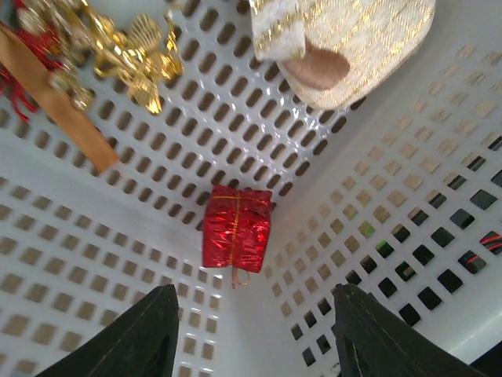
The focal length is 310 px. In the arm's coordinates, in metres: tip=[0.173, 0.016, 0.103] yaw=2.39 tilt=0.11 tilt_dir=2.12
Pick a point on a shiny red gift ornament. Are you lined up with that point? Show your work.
Shiny red gift ornament: at (236, 231)
Spot straight below the gripper: (241, 201)
Offset right in the picture ≈ -0.004 m
Offset up in the picture ≈ -0.012 m
Picture right, in the arm's axes = (cos(yaw), sin(yaw)) = (cos(2.39), sin(2.39)) = (-0.731, 0.683)
Picture up, in the arm's axes = (-sin(yaw), cos(yaw)) = (-0.683, -0.731)
Move = offset right · picture right + offset up · picture up = -0.004 · (-0.731, 0.683) + (-0.012) · (-0.683, -0.731) = (0.011, 0.006) m
Goal = tip + move = (0.173, 0.016) + (0.011, 0.006) = (0.184, 0.022) m
Length of the move = √(0.011² + 0.006²) = 0.013 m
Lined up (within 0.02 m)? 0.013 < 0.02, so yes
